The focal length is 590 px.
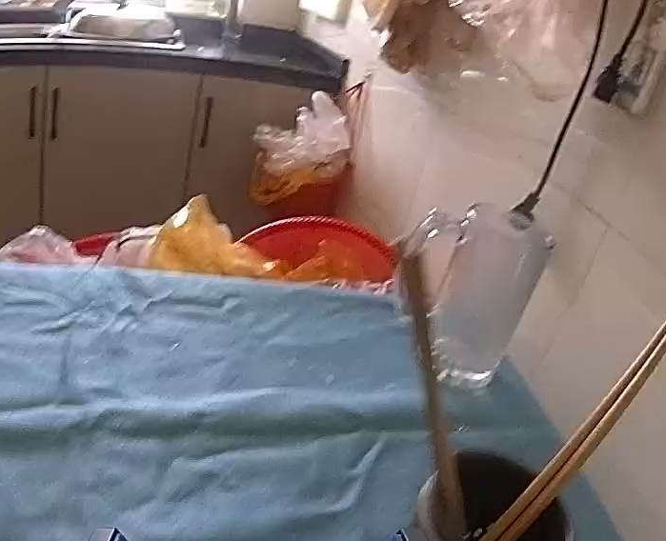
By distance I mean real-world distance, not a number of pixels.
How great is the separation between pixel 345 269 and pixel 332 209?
0.42 m

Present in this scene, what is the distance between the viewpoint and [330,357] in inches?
19.76

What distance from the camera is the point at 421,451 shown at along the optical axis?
424mm

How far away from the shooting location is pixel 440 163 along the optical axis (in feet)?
3.21

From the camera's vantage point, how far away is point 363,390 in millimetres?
474

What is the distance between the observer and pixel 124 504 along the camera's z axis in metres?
0.31

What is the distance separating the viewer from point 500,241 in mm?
466

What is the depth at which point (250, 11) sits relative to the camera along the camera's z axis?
174.4 cm

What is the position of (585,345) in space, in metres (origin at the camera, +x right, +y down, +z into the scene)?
(0.293, 0.074, 0.631)

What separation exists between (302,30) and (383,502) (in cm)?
169.0

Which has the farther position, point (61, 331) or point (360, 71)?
point (360, 71)

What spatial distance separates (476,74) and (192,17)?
1.20 meters

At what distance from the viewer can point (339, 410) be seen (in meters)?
0.43

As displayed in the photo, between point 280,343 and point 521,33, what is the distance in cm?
47.2

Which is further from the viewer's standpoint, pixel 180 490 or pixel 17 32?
pixel 17 32

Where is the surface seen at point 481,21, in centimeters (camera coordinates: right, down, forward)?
(18.1, -30.3, 64.5)

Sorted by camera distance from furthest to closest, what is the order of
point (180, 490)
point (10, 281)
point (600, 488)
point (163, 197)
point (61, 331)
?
point (163, 197) → point (600, 488) → point (10, 281) → point (61, 331) → point (180, 490)

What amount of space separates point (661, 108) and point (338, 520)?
527 millimetres

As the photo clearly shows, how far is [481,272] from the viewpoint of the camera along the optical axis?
19.00 inches

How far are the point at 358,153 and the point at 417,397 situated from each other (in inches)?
35.23

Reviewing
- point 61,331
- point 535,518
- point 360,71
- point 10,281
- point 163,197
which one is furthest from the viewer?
point 163,197

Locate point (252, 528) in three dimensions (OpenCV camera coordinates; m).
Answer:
(-0.047, 0.152, 0.321)

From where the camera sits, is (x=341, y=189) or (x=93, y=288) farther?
(x=341, y=189)
